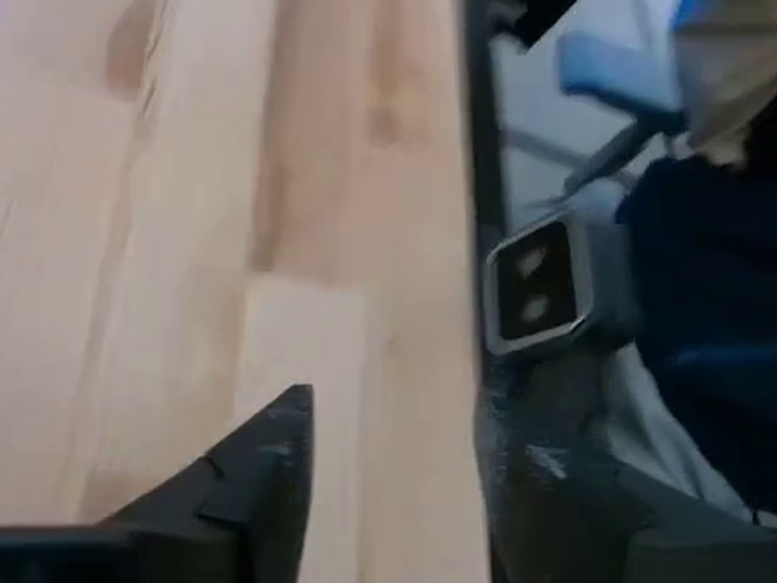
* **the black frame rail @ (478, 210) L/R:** right
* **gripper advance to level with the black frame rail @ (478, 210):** 180 mm
